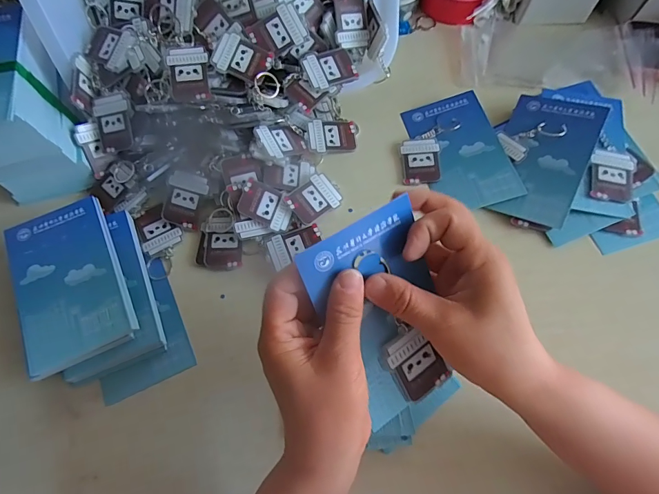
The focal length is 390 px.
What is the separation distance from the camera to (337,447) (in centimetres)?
20.3

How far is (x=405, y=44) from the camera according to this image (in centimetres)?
48.4

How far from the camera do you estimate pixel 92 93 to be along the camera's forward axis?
363 millimetres

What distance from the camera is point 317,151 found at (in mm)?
404

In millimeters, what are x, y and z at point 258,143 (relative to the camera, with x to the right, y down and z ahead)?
(-69, -99, 371)

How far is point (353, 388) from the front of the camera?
209 millimetres

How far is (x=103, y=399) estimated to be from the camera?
0.31 m

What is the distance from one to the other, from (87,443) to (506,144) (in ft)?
1.51

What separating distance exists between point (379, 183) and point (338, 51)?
0.467 ft

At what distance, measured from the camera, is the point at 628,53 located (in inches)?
18.10

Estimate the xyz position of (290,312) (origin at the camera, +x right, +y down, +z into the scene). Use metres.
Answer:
(-0.022, 0.038, 0.222)

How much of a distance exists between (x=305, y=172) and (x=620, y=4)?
439 mm

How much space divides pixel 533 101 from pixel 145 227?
41.0 cm

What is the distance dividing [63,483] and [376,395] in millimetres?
250

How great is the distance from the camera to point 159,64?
365 millimetres

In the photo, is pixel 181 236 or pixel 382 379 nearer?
pixel 382 379

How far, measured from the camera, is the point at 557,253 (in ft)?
1.23

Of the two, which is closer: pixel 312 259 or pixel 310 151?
pixel 312 259

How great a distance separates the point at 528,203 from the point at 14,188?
494 millimetres

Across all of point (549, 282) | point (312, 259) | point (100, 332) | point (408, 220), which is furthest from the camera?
point (549, 282)

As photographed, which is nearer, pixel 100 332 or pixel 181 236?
pixel 100 332

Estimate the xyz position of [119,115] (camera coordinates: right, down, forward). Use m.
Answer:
(-0.201, -0.126, 0.361)

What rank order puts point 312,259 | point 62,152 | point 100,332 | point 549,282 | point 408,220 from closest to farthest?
1. point 312,259
2. point 408,220
3. point 100,332
4. point 62,152
5. point 549,282
